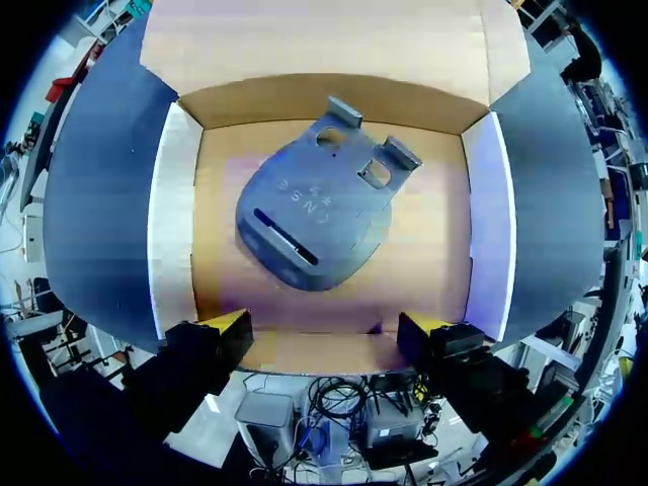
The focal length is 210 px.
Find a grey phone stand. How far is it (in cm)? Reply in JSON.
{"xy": [314, 217], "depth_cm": 9.9}
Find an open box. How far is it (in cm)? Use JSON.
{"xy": [178, 224], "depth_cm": 11.0}
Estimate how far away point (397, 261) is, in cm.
11.9
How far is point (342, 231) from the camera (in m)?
0.10
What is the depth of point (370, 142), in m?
0.10
